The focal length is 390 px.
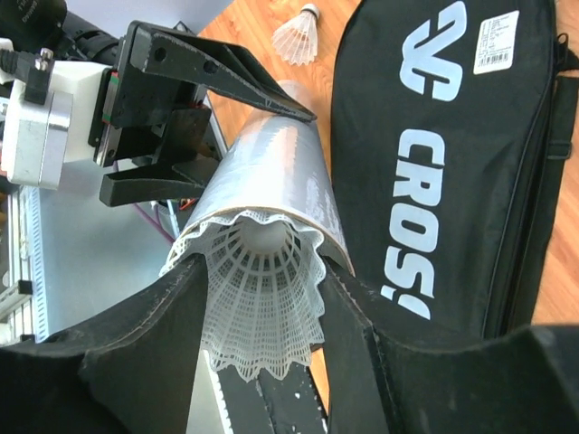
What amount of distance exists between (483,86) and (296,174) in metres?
0.323

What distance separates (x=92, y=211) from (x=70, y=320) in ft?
0.648

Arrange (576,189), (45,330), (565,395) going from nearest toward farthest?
(565,395), (576,189), (45,330)

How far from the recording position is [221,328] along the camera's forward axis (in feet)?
0.485

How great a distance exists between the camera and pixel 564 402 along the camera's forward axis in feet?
0.108

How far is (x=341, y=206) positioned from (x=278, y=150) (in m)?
0.276

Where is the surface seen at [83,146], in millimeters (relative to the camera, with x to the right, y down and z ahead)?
(-124, -42, 225)

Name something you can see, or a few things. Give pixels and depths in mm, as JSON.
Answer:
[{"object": "white shuttlecock", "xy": [261, 307], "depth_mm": 158}]

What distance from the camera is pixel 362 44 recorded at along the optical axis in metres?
0.482

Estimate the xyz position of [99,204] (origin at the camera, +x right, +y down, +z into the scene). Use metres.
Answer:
(-0.349, -0.023, 0.689)

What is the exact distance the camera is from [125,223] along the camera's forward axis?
63.9 cm

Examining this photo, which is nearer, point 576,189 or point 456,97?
point 576,189

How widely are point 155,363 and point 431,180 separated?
378mm

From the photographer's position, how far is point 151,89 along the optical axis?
0.231m

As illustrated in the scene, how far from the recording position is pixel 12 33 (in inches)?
8.48

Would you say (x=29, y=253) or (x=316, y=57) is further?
(x=29, y=253)

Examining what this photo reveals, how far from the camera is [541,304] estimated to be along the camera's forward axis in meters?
0.342

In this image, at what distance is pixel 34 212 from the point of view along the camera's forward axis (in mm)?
798
